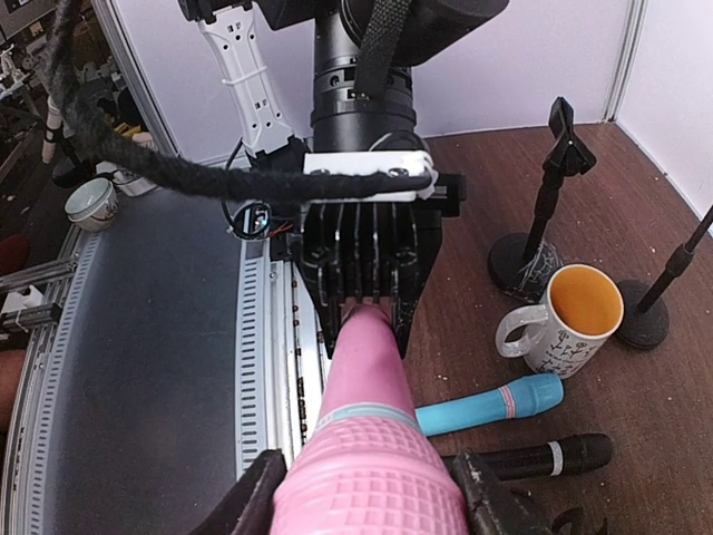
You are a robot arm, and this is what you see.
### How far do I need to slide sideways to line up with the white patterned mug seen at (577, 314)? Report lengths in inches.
Looks like 10.1 inches to the right.

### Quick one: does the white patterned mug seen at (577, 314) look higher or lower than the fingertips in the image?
In the image, the white patterned mug seen at (577, 314) appears higher than the fingertips.

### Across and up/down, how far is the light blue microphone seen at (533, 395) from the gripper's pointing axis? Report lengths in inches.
You'd move 7.0 inches to the right and 7.1 inches down.

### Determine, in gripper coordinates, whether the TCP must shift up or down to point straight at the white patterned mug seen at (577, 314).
In gripper coordinates, pointing straight at the white patterned mug seen at (577, 314) requires the gripper to move down.

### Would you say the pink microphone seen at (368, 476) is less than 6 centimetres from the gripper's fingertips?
Yes.

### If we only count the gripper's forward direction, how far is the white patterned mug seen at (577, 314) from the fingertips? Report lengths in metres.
Around 0.283 metres forward.

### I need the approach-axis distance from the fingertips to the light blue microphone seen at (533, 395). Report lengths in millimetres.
Approximately 209 millimetres.

